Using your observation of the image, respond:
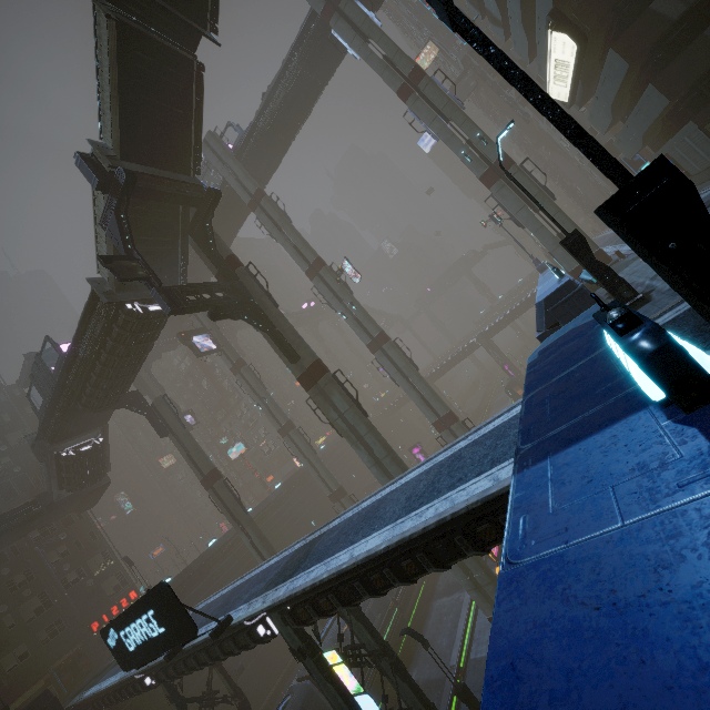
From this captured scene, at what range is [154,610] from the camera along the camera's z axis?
12.3 m

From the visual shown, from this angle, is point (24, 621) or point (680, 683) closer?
point (680, 683)

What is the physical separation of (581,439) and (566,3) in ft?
105

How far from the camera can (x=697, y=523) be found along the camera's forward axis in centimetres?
119

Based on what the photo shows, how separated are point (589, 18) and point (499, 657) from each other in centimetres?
3014

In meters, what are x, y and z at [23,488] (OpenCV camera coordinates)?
(-36.67, 14.80, 39.31)

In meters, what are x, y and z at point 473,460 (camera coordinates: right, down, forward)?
(3.21, 2.87, 9.63)

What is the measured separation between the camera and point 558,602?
1.31m

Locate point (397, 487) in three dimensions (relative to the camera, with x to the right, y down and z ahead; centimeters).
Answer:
(154, 479, 1283)

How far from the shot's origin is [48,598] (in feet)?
120

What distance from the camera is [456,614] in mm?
26531

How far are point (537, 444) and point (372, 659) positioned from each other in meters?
18.3

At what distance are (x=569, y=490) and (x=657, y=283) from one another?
13.4 m

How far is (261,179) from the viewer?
37.8m

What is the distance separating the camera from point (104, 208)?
715 inches

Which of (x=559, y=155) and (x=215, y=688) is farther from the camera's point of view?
(x=559, y=155)

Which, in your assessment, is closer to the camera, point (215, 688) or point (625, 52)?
point (625, 52)

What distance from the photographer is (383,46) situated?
25.9 metres

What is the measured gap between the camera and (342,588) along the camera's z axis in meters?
11.4

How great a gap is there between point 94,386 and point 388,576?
82.6ft

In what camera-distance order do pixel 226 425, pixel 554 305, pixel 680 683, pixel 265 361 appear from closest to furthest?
pixel 680 683 < pixel 554 305 < pixel 226 425 < pixel 265 361

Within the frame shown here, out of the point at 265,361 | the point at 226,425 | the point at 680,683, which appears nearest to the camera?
the point at 680,683

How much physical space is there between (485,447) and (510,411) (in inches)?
78.4
